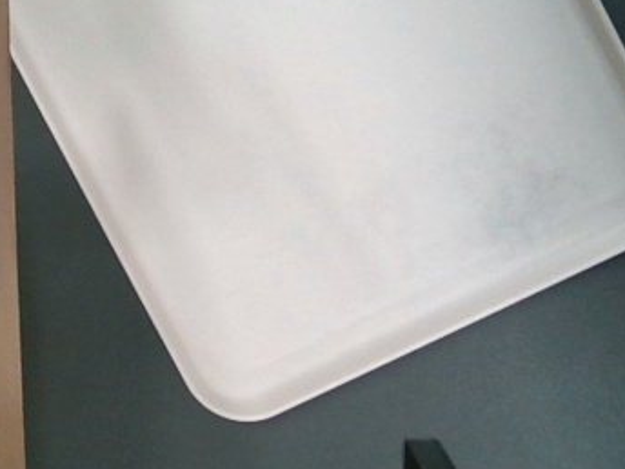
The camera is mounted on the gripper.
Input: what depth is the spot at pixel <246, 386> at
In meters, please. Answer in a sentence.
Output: From the viewpoint of this photo, the spot at pixel <246, 386> is 0.378 m away.
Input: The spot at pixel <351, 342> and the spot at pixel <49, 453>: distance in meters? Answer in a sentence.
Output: The 3D distance between the spot at pixel <351, 342> and the spot at pixel <49, 453> comes to 0.183 m.
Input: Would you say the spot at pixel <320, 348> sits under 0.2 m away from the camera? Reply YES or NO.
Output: NO
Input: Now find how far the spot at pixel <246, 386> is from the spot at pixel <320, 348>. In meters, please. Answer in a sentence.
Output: The direct distance between the spot at pixel <320, 348> and the spot at pixel <246, 386> works out to 0.045 m.
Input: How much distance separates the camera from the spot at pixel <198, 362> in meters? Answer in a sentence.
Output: The camera is separated from the spot at pixel <198, 362> by 0.377 m.
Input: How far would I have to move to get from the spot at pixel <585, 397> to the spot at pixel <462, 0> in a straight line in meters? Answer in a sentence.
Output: In the real scene, the spot at pixel <585, 397> and the spot at pixel <462, 0> are separated by 0.210 m, point to point.
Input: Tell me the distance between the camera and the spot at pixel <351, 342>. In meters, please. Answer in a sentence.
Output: In this image, the depth of the spot at pixel <351, 342> is roughly 0.374 m.
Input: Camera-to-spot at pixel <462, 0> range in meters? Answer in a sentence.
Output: The distance from the camera to the spot at pixel <462, 0> is 0.350 m.
